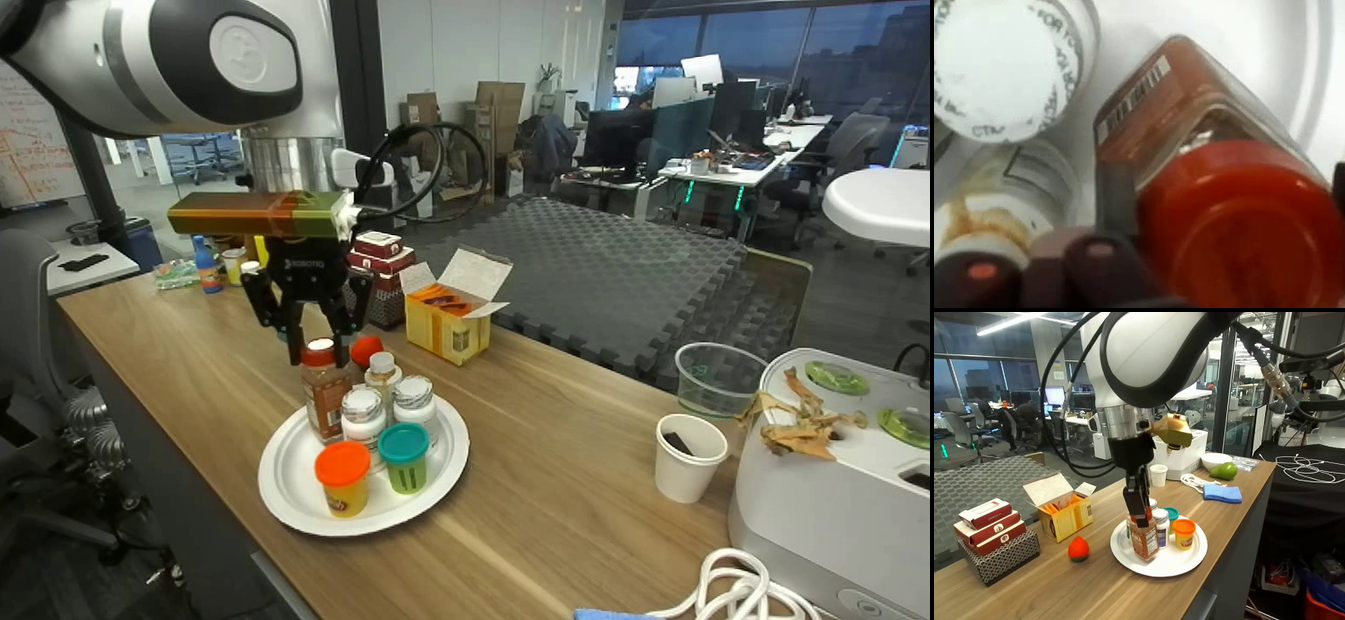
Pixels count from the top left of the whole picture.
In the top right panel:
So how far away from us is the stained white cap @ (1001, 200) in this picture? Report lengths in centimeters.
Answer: Approximately 20.1 centimeters.
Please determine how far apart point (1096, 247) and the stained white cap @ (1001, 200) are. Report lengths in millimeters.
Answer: Approximately 81 millimeters.
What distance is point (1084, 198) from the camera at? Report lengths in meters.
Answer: Approximately 0.269 meters.
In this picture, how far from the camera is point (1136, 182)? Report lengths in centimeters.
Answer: Approximately 15.5 centimeters.
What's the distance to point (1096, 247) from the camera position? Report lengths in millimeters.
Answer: Approximately 126 millimeters.
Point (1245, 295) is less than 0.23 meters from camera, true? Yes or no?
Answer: Yes.
